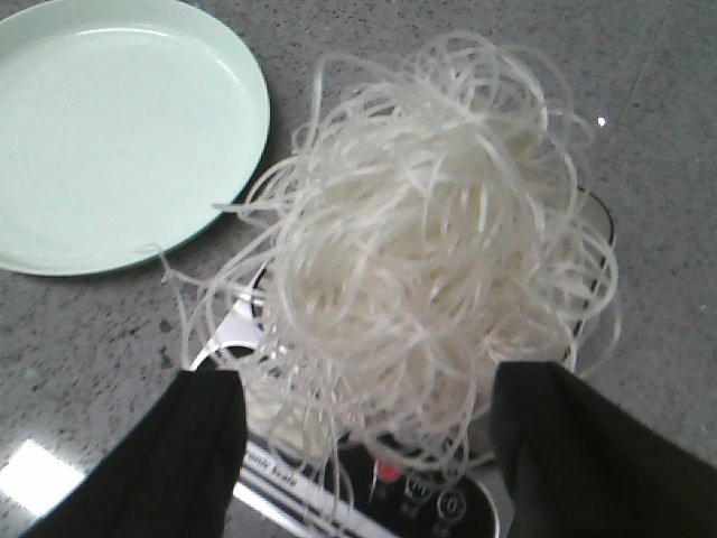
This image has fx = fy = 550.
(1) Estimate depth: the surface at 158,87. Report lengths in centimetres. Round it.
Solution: 33 cm
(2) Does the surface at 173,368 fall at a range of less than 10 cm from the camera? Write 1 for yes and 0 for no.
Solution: 0
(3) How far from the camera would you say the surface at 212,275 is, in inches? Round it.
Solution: 11 in
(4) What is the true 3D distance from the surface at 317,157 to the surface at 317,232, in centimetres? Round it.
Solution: 3 cm
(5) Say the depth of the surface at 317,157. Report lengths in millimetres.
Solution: 201 mm
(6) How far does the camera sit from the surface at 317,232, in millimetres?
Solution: 186 mm
